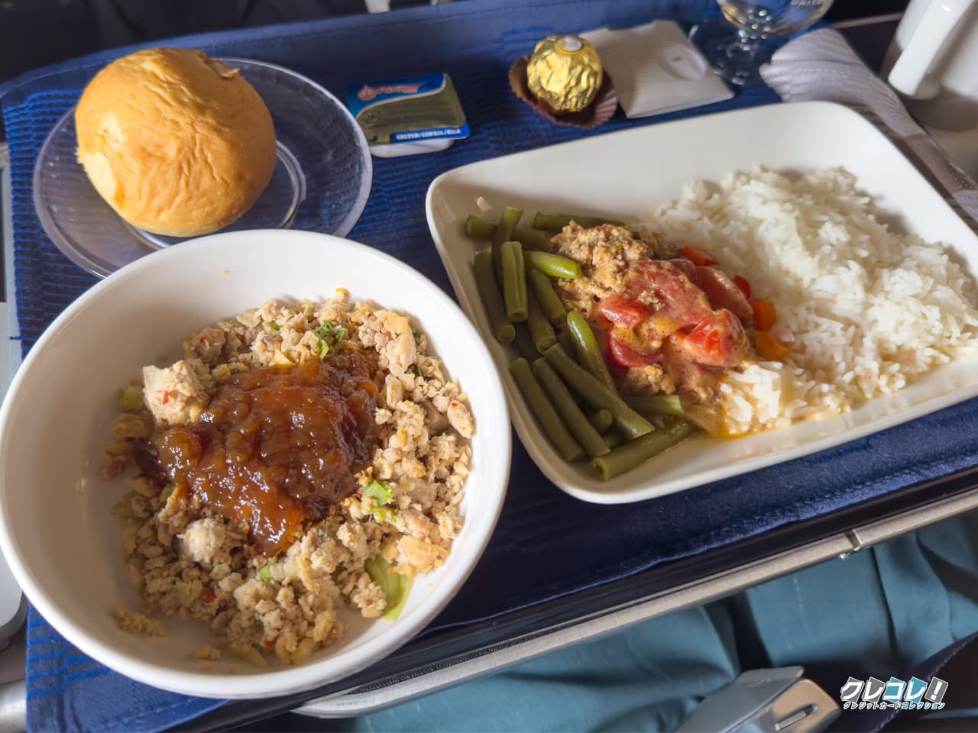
Edge to edge, how wide is the minced chicken dish at 287,476? Use a full sentence.
Answer: The minced chicken dish at 287,476 is roughly 12.0 centimeters across.
Roughly how long would you say the brown fluted paper cup at 566,118 is? Use a full sentence.
Answer: Measured along its longest side, the brown fluted paper cup at 566,118 is about 4.6 centimeters.
How far does the minced chicken dish at 287,476 lie from the point of view of this shot? Use a full sentence.
Answer: By my estimate, the minced chicken dish at 287,476 is 26.7 centimeters from the camera.
